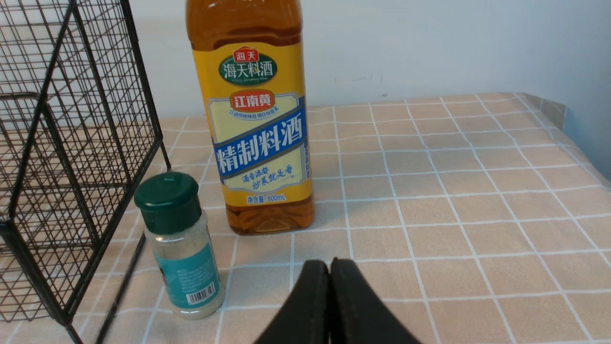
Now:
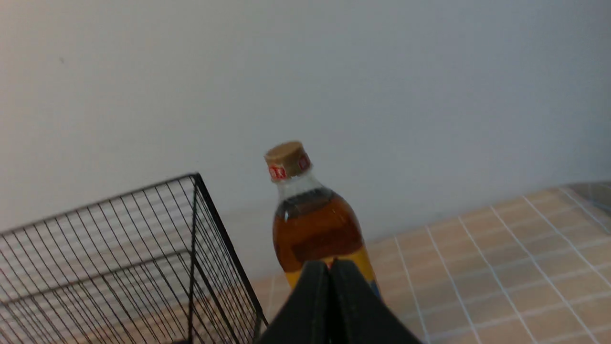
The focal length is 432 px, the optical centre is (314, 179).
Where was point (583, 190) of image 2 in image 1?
[535, 101]
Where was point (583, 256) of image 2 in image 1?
[524, 155]
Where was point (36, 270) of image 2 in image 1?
out of view
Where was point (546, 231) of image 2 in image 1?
[491, 128]
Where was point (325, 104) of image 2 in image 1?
out of view
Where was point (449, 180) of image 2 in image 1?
[407, 55]
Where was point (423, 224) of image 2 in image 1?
[364, 100]
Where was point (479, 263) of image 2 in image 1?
[415, 144]
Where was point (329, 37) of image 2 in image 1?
out of view
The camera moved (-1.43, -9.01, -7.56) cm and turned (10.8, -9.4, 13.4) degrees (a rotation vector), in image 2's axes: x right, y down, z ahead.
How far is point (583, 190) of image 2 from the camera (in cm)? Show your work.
Same point in image 1: (535, 101)
Lens distortion: small
Corrected for the turn = (535, 101) rotated by (-10.8, 9.4, -13.4) degrees = (607, 118)
Shift in y = 118 - 190 = -72 px
Pixels from centre = 118 - 179 = -61 px
Depth = (focal length * move down - pixels from centre * move ahead) / shift = (432 * (-9.01) - (-61) * (-7.56)) / (-72) = (-3892.32 - 461.16) / (-72) = -4353.48 / (-72) = 60.5 cm
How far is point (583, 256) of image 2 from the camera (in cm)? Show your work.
Same point in image 1: (524, 155)
Lens distortion: small
Corrected for the turn = (524, 155) rotated by (-10.8, 9.4, -13.4) degrees = (616, 176)
Shift in y = 176 - 256 = -80 px
Pixels from centre = 176 - 179 = -3 px
Depth = (focal length * move down - pixels from centre * move ahead) / shift = (432 * (-9.01) - (-3) * (-7.56)) / (-80) = (-3892.32 - 22.68) / (-80) = -3915 / (-80) = 48.9 cm
